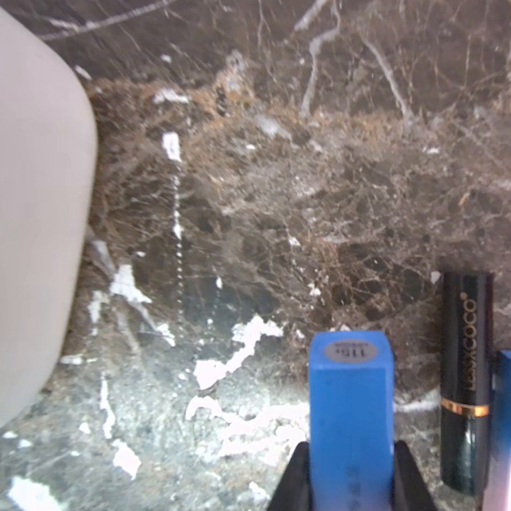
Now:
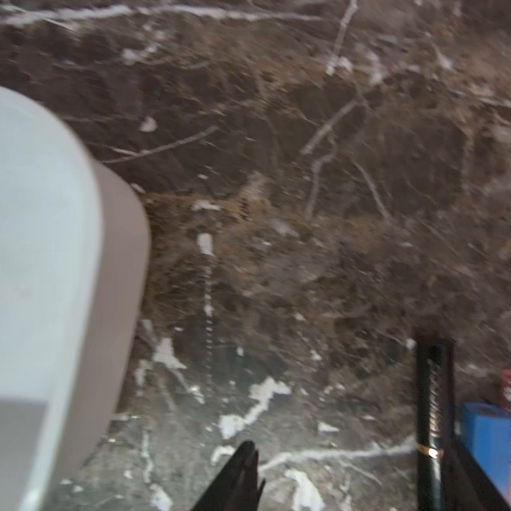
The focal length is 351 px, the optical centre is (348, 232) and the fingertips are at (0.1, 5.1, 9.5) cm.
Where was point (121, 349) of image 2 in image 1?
[64, 276]
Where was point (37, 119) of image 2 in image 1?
out of view
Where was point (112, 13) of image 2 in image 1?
out of view
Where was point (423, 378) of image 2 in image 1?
[451, 319]
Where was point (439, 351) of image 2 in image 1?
[475, 283]
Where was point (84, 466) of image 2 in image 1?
[30, 417]
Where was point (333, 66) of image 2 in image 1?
out of view
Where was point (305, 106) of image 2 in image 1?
out of view
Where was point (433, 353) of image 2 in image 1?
[468, 285]
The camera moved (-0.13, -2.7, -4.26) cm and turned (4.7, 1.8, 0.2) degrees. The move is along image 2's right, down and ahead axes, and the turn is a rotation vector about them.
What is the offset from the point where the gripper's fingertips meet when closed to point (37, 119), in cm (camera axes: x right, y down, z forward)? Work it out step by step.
Match in image 1: out of view, so can't triangulate
Estimated depth ≈ 12.3 cm
Right of the camera ≈ -10.9 cm
Down from the camera ≈ -3.7 cm
Offset = (right, down, depth) - fingertips = (-10.9, -3.7, 12.3) - (0.1, 5.1, 9.5) = (-11.0, -8.8, 2.8) cm
Between the fingers? no
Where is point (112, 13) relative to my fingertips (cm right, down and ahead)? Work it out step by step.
Match in image 1: out of view, so can't triangulate
Estimated depth ≈ 19.5 cm
Right of the camera ≈ -13.2 cm
Down from the camera ≈ -11.4 cm
Offset = (right, down, depth) - fingertips = (-13.2, -11.4, 19.5) - (0.1, 5.1, 9.5) = (-13.3, -16.5, 10.0) cm
Between the fingers? no
